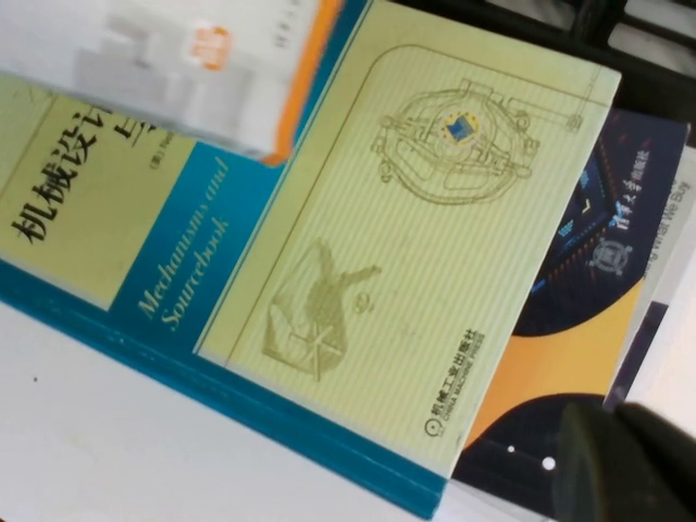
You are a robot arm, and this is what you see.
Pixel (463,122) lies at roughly 10.7 inches from the camera.
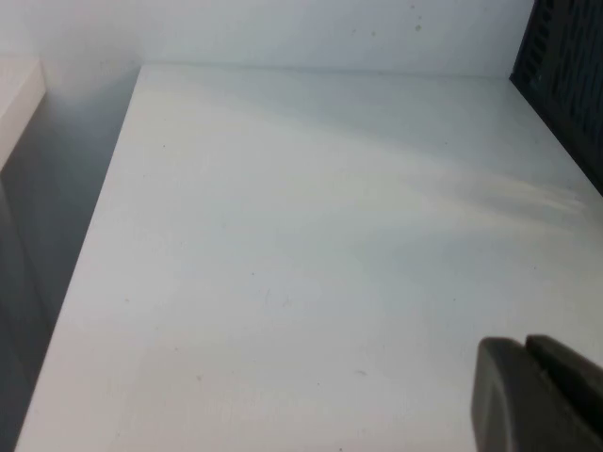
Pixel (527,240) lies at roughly 15.6 inches from the camera.
